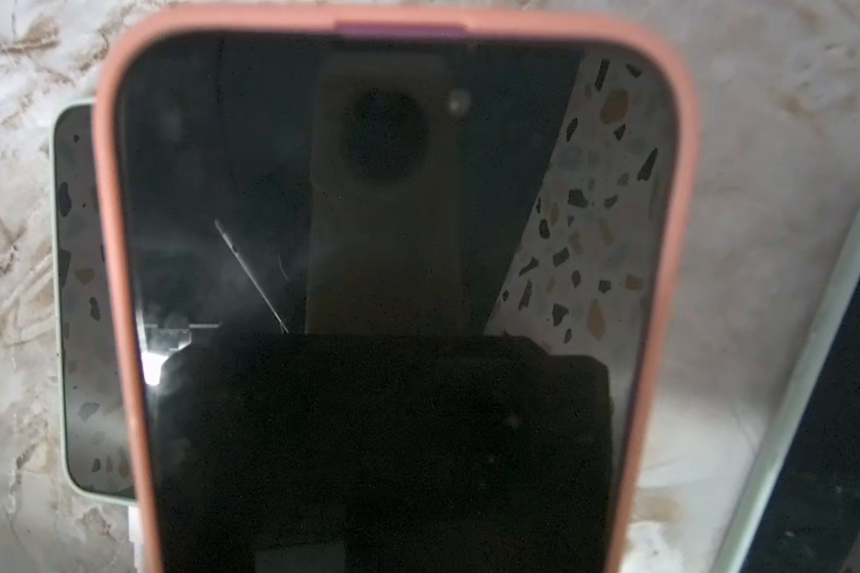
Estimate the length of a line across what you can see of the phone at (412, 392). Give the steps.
Real size ~ 7.7 cm
Edges: (121, 392), (651, 392)
Size in the image = 651 - 121 = 530 px
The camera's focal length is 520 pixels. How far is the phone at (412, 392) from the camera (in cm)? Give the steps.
Distance = focal length * real size / size in the image = 520 * 7.7 / 530 = 7.6 cm
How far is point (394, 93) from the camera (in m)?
0.067
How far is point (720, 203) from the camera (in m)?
0.152
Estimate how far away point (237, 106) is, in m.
0.067
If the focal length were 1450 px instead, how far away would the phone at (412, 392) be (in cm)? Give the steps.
Distance = focal length * real size / size in the image = 1450 * 7.7 / 530 = 21.1 cm
